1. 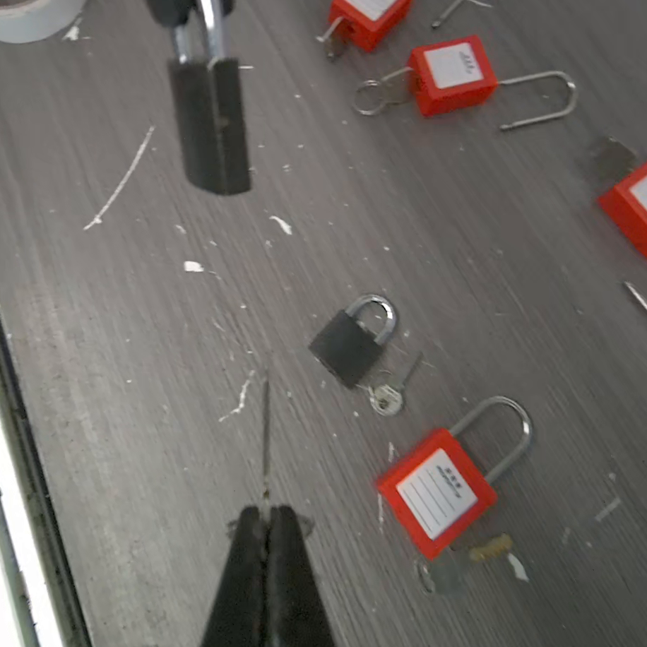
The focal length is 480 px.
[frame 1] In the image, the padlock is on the right.
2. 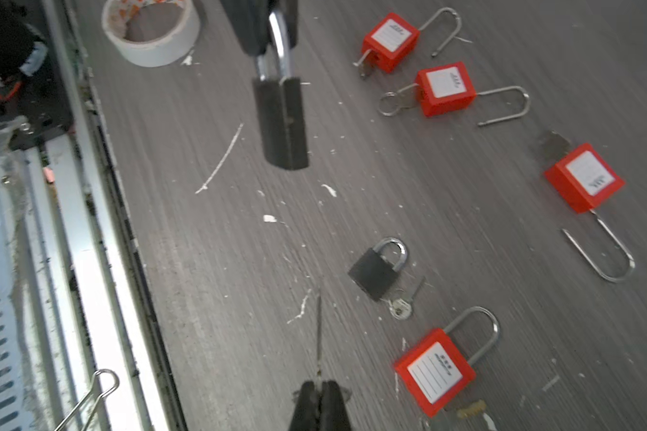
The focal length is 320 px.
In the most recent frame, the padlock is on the right.
